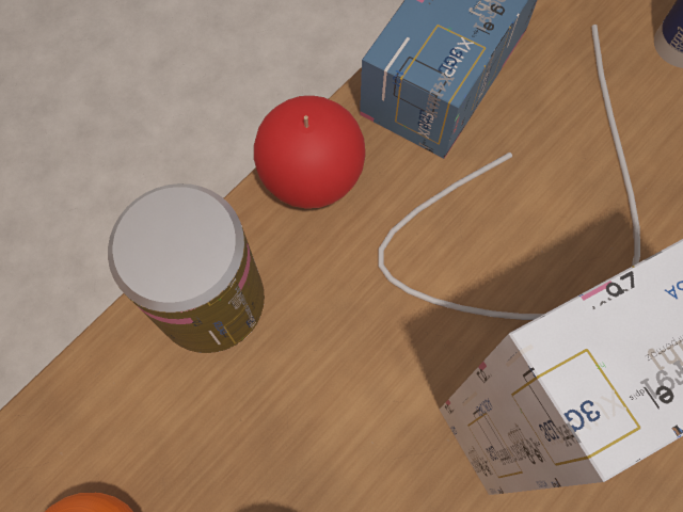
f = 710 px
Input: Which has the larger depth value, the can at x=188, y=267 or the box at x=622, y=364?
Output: The can
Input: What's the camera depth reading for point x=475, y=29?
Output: Roughly 467 millimeters
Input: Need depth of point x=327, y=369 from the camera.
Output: Roughly 461 millimeters
